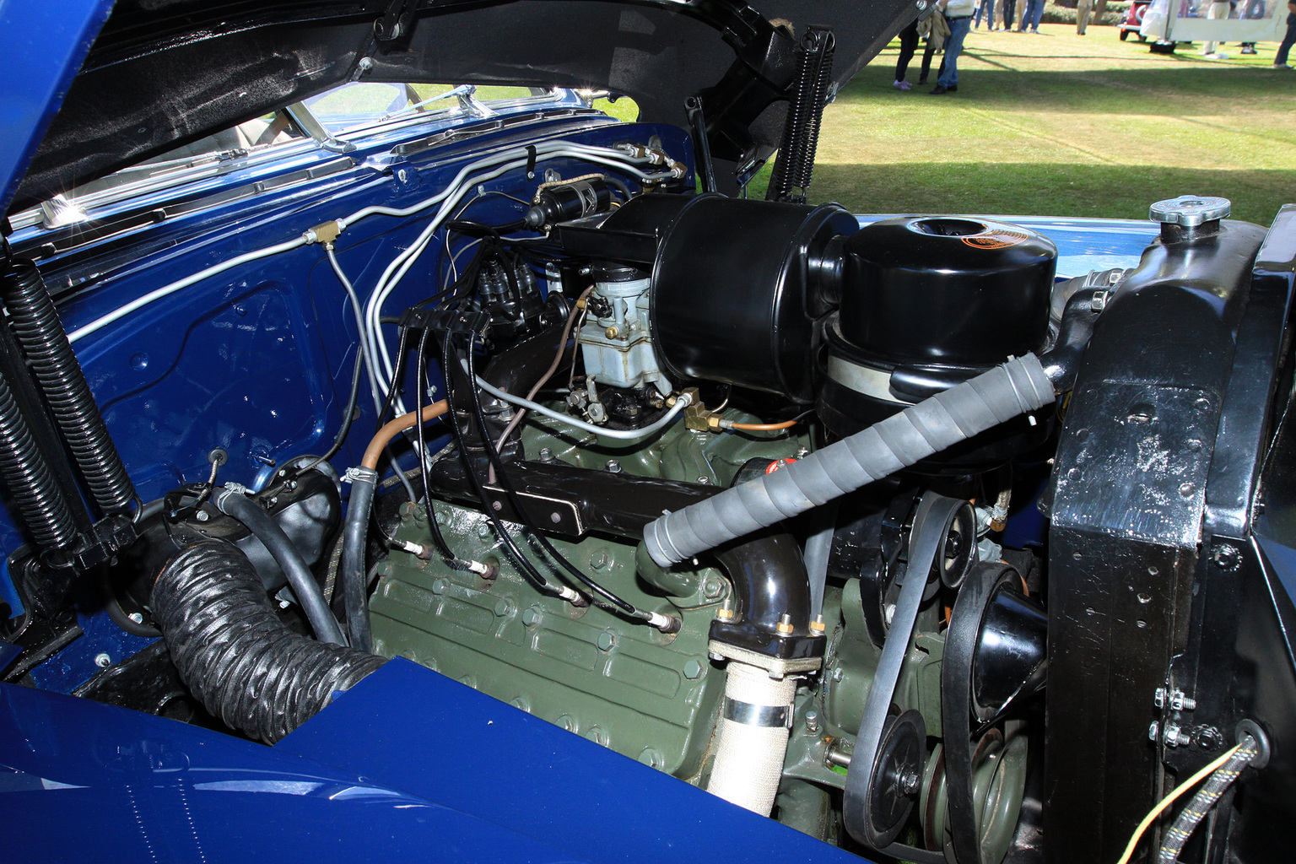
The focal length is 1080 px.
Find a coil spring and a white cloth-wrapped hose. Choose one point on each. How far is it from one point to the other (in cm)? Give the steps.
Coil spring: at (804, 116), depth ≈ 164.0 cm
White cloth-wrapped hose: at (752, 737), depth ≈ 108.1 cm
Gap across the image ≈ 79.8 cm
Depth gap = 164.0 − 108.1 = 55.9 cm
Straight-line distance = √(gap across the image² + depth gap²) = √(79.8² + 55.9²) = 97.4 cm
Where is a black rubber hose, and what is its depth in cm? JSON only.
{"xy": [245, 645], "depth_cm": 104.4}
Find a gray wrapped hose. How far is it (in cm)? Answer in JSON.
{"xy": [854, 462], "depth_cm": 95.1}
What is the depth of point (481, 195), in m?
1.46
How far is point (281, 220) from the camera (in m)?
1.26
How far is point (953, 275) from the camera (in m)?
1.02
